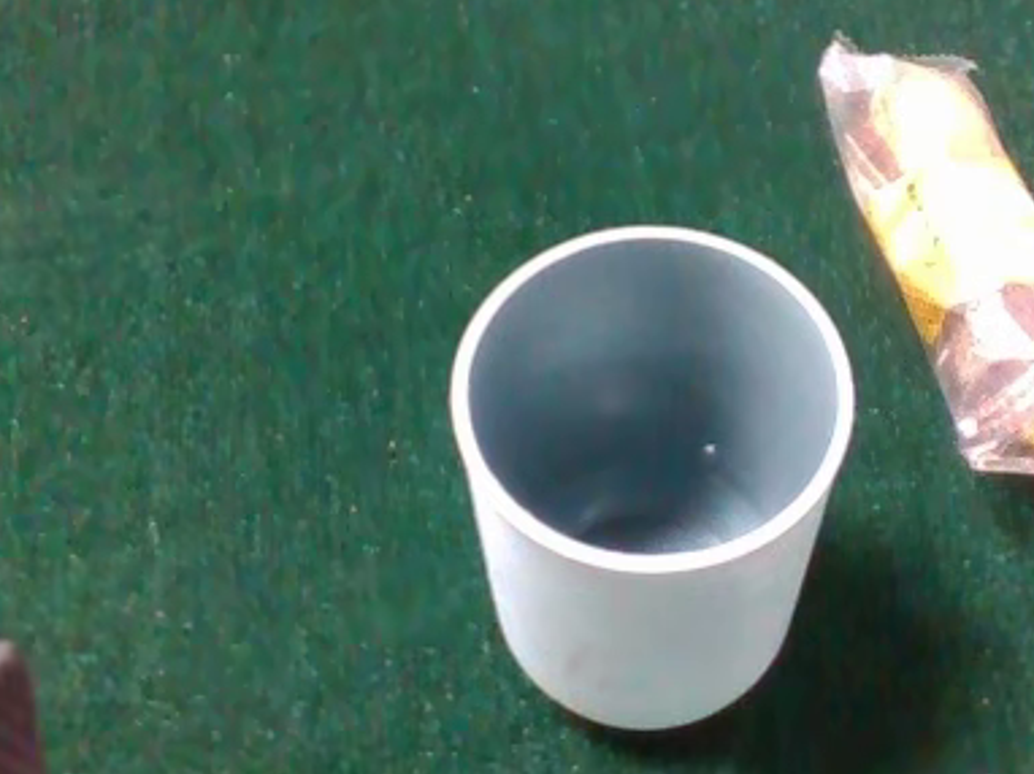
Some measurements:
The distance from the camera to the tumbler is 38 cm.
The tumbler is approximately 7 cm in width.
